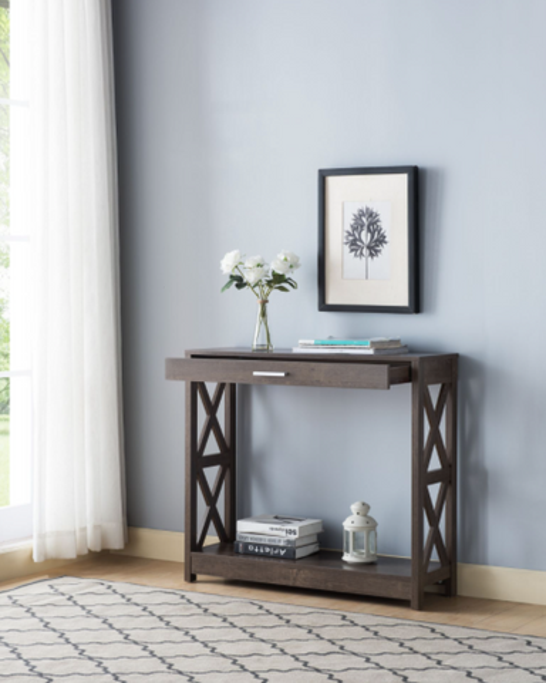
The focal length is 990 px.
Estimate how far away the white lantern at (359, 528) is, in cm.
351.8
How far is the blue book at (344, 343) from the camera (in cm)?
343.4
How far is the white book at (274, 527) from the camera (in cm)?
365.8
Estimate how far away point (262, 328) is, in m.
3.705
